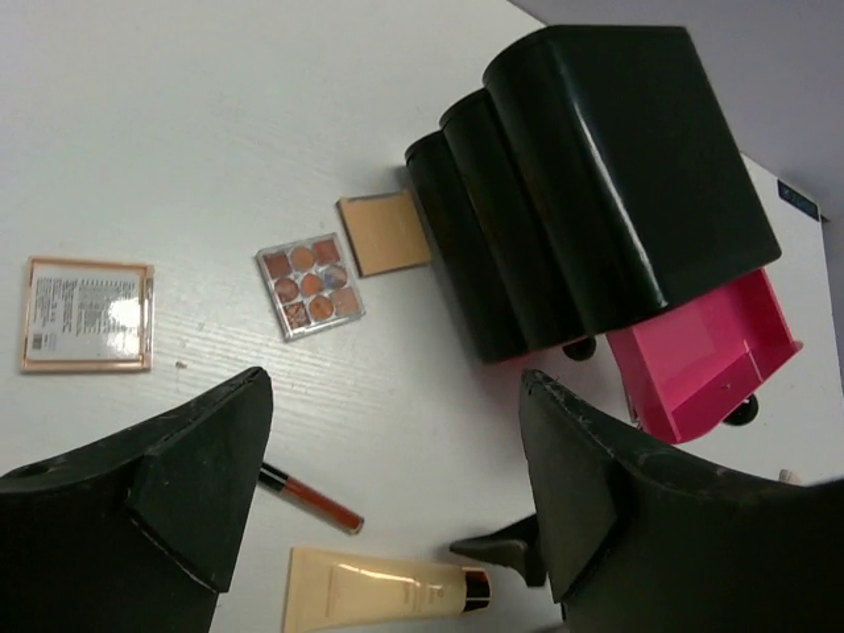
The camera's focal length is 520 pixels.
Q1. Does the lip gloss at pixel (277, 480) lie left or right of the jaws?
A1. Left.

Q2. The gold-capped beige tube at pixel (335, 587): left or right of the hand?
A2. Left.

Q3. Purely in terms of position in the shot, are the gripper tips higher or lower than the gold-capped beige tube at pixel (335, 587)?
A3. Higher.

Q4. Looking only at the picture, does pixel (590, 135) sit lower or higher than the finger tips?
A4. Higher.

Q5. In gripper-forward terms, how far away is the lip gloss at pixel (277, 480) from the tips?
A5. Roughly 55 mm.

